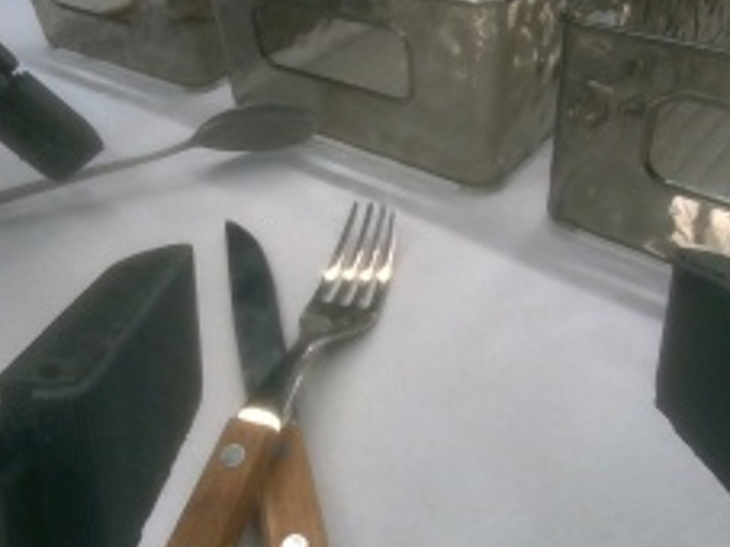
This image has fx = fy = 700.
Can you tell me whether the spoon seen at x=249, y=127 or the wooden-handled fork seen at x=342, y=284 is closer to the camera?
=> the wooden-handled fork
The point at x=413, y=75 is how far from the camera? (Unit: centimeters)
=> around 25.8 cm
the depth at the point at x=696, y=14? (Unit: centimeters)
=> around 30.8 cm
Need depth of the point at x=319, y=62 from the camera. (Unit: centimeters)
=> around 31.1 cm
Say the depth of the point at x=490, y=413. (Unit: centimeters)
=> around 19.7 cm
